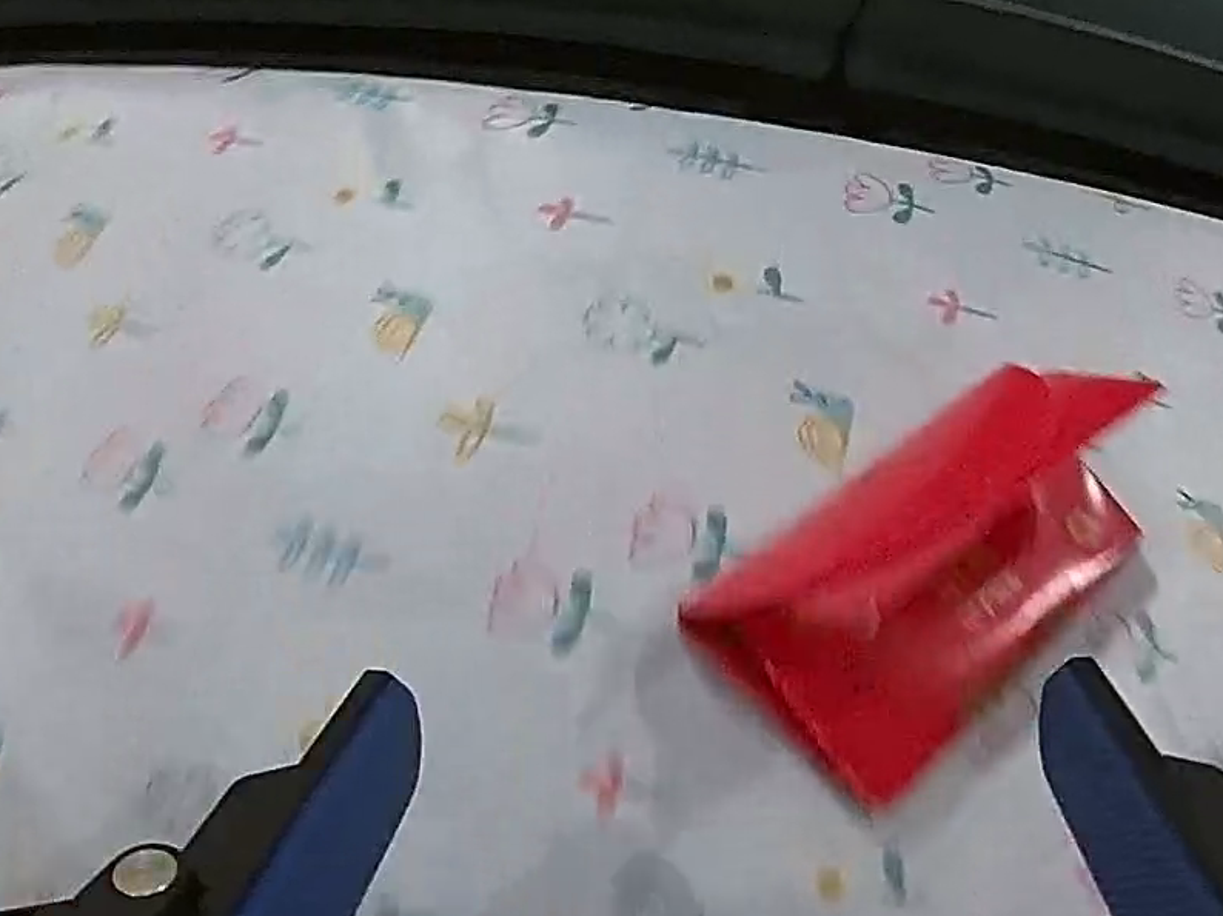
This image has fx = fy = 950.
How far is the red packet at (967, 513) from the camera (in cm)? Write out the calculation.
Physical size ≈ 9.1 cm
Edges: (777, 714), (1100, 375)
Size in pixels = √((1100 - 777)² + (714 - 375)²) = 468 px
Distance from the camera = focal length · physical size / size in pixels = 950 · 9.1 / 468 = 18.5 cm
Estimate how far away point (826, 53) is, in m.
0.64
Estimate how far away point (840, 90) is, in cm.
71.7
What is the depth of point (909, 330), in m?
0.22
